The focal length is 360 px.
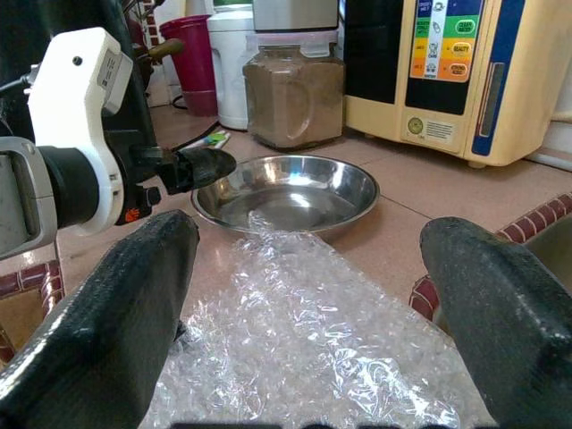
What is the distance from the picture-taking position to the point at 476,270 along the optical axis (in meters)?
0.073

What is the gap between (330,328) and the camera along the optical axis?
0.143 m

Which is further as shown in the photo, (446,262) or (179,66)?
(179,66)

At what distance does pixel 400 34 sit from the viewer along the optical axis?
38.3 cm

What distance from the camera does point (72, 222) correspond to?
0.191 metres

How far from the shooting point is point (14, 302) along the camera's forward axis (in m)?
0.262

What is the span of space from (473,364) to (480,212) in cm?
27.8

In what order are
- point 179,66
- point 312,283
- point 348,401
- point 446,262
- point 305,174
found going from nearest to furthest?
1. point 446,262
2. point 348,401
3. point 312,283
4. point 305,174
5. point 179,66

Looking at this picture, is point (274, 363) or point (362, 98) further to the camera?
point (362, 98)

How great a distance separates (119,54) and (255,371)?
190 millimetres

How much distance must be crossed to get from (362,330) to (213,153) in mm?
197

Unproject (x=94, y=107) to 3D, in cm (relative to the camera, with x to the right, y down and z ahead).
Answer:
(-10.5, -5.6, 19.5)

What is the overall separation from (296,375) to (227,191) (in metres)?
0.231

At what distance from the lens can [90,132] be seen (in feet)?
0.630

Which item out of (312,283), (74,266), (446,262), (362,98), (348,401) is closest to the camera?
(446,262)

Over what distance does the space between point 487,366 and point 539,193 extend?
0.345 meters

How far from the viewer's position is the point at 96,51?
19.4 centimetres

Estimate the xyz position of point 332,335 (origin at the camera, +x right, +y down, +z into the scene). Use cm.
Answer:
(1.8, 5.0, 14.1)

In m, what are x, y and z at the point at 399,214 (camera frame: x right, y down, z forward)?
(0.100, 0.005, 0.321)

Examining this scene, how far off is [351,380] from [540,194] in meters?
0.318

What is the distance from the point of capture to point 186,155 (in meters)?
0.268

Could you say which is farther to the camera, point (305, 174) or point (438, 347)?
point (305, 174)

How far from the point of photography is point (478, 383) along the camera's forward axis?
0.076 meters
